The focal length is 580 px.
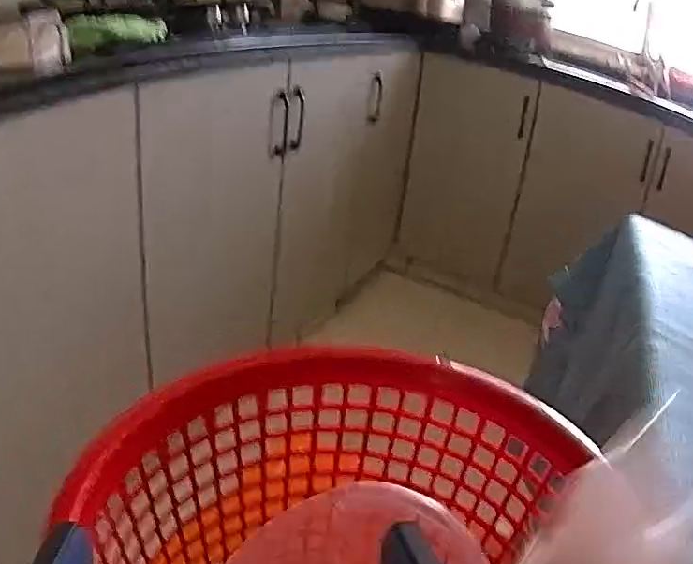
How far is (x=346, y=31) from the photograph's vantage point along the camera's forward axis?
123.8 centimetres

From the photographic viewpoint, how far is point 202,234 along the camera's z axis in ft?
3.040

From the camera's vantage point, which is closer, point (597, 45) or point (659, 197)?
point (659, 197)

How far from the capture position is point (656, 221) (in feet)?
4.836

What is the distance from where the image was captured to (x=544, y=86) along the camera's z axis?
4.940ft

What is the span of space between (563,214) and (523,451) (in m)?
1.511

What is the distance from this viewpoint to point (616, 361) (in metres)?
0.349

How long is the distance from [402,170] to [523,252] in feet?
1.432

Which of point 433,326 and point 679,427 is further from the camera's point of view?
point 433,326

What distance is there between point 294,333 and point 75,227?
80.7 centimetres

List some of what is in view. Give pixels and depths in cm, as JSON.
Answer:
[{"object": "red basket", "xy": [147, 435], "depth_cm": 19.4}]

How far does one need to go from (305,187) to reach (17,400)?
74.3 cm

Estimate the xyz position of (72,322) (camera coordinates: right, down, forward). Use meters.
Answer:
(-0.364, 0.047, 0.706)

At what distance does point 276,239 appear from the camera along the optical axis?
3.841ft

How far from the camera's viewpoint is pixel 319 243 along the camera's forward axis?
1.369 m

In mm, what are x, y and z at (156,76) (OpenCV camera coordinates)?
(-238, -282, 705)

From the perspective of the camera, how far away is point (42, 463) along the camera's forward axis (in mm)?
716
